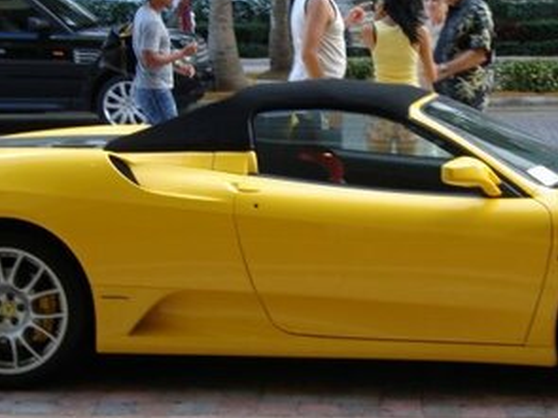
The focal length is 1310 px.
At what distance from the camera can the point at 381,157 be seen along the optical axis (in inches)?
223

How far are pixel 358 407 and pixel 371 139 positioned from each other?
115 cm

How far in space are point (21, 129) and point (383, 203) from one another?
11501mm

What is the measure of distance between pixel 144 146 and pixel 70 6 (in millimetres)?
10277

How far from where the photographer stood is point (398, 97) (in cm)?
580

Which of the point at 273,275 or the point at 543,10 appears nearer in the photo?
the point at 273,275

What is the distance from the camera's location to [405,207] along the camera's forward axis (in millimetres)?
5496

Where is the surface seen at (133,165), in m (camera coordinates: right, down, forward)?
(-0.64, -0.19, 5.80)

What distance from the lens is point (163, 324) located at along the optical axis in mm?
5750

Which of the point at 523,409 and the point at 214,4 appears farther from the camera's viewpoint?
the point at 214,4

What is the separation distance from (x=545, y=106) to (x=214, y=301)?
12.8 meters

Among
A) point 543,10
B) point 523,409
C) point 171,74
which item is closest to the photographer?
point 523,409

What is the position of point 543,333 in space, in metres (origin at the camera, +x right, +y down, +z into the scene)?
(1.11, 0.52, 5.42)

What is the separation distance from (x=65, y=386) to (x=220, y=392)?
27.7 inches

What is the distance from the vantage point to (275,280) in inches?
219

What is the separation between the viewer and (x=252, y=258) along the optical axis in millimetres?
5567

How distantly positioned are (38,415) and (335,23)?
332 cm

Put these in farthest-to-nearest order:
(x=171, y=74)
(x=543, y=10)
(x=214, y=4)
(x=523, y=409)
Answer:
(x=543, y=10) > (x=214, y=4) > (x=171, y=74) > (x=523, y=409)

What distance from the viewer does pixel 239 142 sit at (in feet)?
19.0

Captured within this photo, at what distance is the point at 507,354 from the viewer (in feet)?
18.0

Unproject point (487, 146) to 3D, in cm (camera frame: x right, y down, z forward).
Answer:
(91, -27, 571)

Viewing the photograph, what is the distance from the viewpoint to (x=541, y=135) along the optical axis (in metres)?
14.8

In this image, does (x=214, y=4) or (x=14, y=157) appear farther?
(x=214, y=4)
